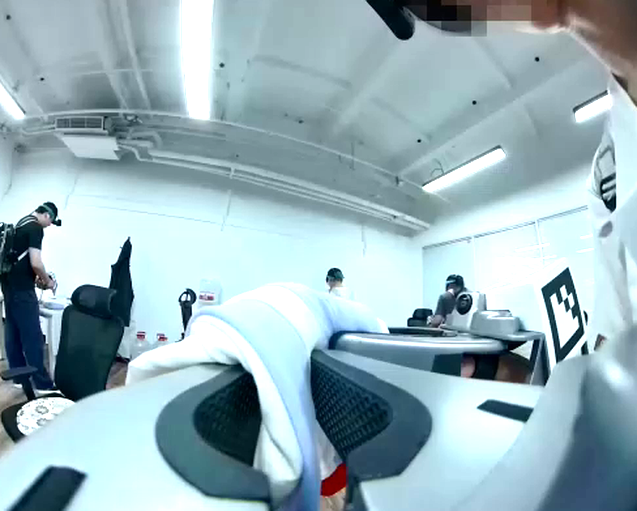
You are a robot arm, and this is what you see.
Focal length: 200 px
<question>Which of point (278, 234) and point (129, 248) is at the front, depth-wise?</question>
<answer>Point (129, 248).</answer>
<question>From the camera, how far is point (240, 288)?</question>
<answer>2.44 m.</answer>
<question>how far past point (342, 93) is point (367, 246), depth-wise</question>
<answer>1.39 m.</answer>
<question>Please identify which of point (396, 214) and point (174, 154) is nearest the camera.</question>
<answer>Point (174, 154).</answer>
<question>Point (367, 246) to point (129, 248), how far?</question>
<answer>3.54 m.</answer>
